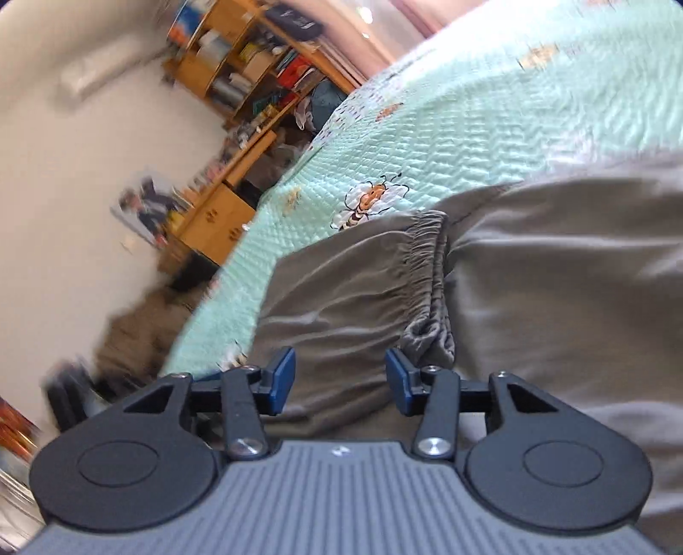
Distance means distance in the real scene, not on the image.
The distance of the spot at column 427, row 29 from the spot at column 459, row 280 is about 2.36 metres.
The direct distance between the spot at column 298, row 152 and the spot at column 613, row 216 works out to 2.40 metres.
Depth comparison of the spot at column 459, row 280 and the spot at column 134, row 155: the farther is the spot at column 134, row 155.
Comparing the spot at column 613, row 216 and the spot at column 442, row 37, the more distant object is the spot at column 442, row 37.
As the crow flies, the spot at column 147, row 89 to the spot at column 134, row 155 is 0.74 metres.
